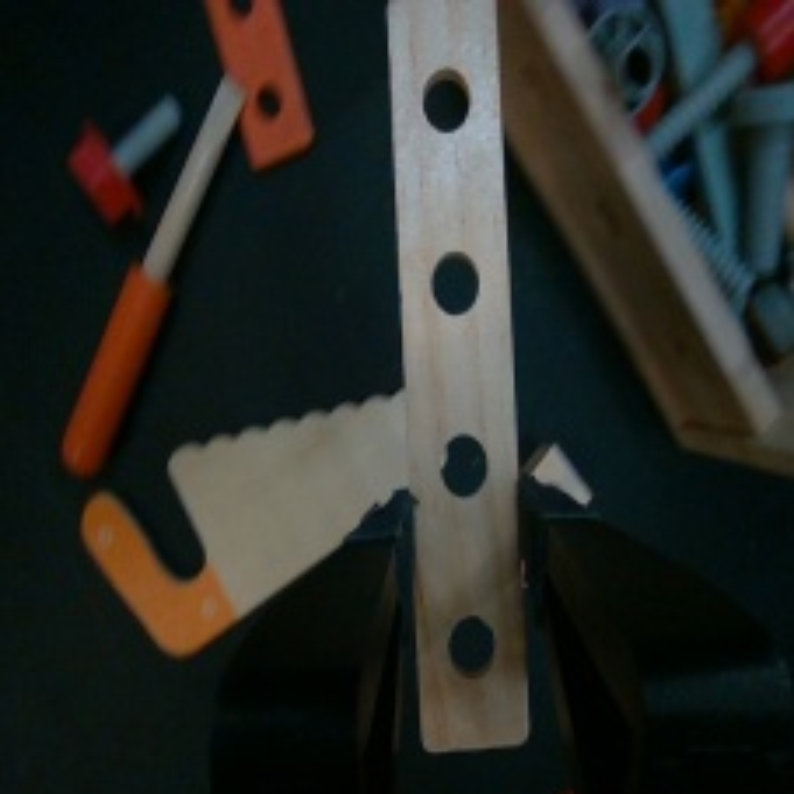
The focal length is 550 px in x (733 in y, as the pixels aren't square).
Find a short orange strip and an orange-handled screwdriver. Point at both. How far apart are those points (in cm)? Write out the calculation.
Short orange strip: at (257, 71), depth ≈ 25.8 cm
Orange-handled screwdriver: at (145, 299), depth ≈ 24.9 cm
Offset across the image ≈ 9.5 cm
Depth offset = 25.8 − 24.9 = 0.9 cm
Total distance = √(offset across the image² + depth offset²) = √(9.5² + 0.9²) = 9.5 cm
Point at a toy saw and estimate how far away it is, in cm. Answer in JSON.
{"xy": [271, 491], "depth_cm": 27.3}
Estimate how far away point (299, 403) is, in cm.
27.4
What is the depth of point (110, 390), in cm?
25.1
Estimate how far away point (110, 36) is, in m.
0.259
